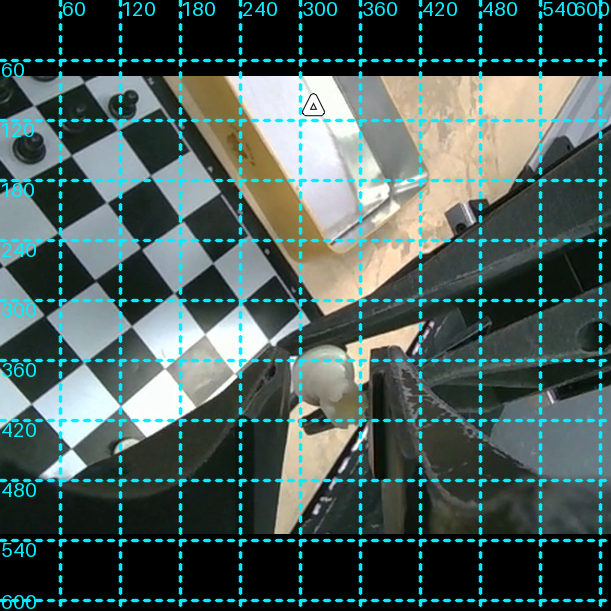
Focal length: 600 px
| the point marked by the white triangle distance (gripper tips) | 335 mm |
